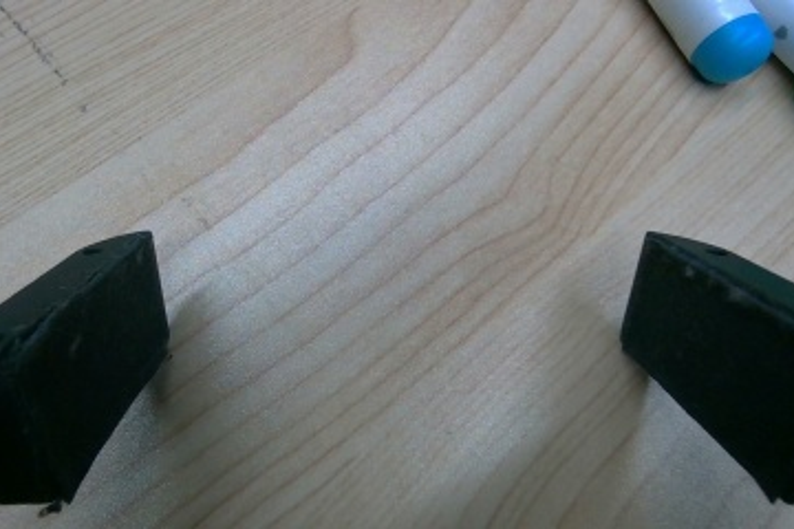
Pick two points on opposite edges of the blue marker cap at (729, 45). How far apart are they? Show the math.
True size ≈ 1.2 cm
Opposite edges: (717, 29), (749, 71)
Size in pixels = √((749 - 717)² + (71 - 29)²) = 53 px
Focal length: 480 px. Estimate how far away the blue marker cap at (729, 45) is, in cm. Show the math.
Depth = focal length · true size / size in pixels = 480 · 1.2 / 53 = 10.9 cm
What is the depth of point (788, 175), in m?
0.111
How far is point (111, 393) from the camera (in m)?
0.065
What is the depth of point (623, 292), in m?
0.100
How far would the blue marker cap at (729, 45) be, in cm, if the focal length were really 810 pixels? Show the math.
Depth = focal length · true size / size in pixels = 810 · 1.2 / 53 = 18.3 cm
